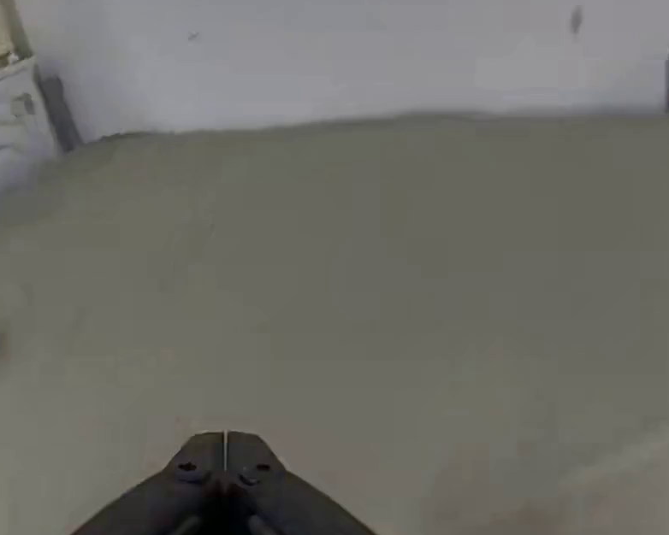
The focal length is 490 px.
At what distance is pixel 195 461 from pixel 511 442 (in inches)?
13.57

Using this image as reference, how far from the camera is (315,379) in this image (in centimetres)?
46.1

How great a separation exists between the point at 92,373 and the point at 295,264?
0.945ft

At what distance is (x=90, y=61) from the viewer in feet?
4.466

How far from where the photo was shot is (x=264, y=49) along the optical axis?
3.837 ft

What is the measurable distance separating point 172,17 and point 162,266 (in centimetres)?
89.3

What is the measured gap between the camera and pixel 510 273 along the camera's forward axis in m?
0.554

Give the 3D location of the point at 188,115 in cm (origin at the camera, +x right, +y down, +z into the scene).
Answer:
(-42.9, -45.7, 136.1)

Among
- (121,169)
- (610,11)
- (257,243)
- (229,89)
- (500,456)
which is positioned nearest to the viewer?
(500,456)

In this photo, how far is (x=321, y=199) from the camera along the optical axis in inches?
31.32

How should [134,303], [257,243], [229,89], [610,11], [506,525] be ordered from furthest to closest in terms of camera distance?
1. [229,89]
2. [610,11]
3. [257,243]
4. [134,303]
5. [506,525]

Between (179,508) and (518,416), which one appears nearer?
(179,508)

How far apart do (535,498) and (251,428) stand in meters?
0.246

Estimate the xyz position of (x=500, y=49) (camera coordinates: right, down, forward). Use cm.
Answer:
(39.2, -47.2, 99.1)

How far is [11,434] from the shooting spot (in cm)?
41.6

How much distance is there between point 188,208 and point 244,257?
0.241 metres

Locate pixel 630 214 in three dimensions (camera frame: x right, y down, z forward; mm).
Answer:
(419, -63, 610)

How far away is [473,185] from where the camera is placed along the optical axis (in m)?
0.757

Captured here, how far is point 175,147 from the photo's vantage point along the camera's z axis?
1.211 meters

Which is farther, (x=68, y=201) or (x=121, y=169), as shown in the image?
(x=121, y=169)

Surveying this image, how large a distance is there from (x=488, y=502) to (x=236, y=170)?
80.9cm

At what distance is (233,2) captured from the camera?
1119mm

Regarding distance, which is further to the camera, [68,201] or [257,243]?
[68,201]
